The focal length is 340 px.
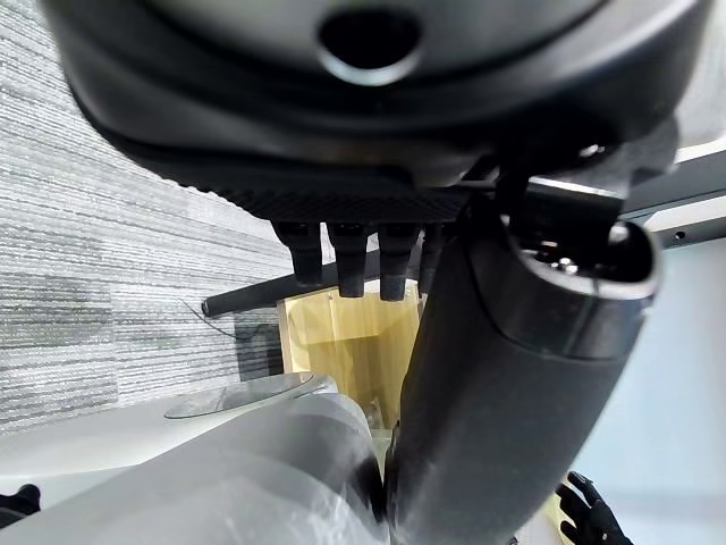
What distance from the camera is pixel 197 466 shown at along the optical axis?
0.250 ft

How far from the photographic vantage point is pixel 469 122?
0.150 feet

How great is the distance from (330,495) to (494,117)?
8.7cm

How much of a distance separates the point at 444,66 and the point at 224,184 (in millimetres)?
44

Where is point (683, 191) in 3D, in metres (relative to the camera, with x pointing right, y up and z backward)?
(0.194, 0.061, -0.218)

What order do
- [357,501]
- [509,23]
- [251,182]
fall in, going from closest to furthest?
[509,23] < [251,182] < [357,501]

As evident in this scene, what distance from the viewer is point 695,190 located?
21.5 centimetres

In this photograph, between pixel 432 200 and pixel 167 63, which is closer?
pixel 167 63

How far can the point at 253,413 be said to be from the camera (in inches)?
4.30

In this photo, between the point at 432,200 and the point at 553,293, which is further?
the point at 432,200

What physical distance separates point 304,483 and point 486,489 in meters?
0.042

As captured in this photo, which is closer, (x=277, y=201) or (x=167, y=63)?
(x=167, y=63)

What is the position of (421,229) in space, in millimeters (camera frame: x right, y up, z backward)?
(19, 25, -153)

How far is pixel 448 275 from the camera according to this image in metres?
0.056

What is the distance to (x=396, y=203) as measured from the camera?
7.6 centimetres

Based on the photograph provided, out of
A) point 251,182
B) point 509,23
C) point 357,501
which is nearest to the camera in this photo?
point 509,23

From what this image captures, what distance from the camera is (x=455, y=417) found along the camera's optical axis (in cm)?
5.9

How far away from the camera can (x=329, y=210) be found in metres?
0.083

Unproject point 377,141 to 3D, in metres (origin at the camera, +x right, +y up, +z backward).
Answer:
(0.000, 0.021, -0.049)

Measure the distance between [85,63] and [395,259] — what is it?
0.131m

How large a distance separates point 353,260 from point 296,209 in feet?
0.277

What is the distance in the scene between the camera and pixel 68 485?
146 millimetres

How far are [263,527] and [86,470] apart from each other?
14.2 cm
